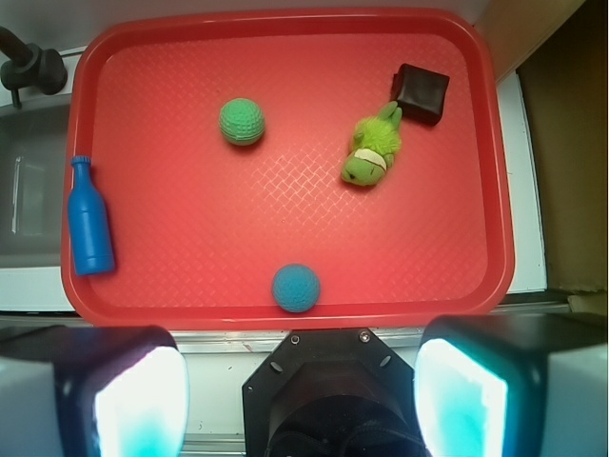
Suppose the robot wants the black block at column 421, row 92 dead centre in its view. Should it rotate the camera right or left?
Right.
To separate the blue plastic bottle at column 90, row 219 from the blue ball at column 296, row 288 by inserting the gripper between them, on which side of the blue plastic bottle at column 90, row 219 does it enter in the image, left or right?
Right.
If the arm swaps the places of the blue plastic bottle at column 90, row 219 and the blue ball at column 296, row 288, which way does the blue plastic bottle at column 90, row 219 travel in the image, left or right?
Right.
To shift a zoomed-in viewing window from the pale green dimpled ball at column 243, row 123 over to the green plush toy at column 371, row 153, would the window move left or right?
Right.
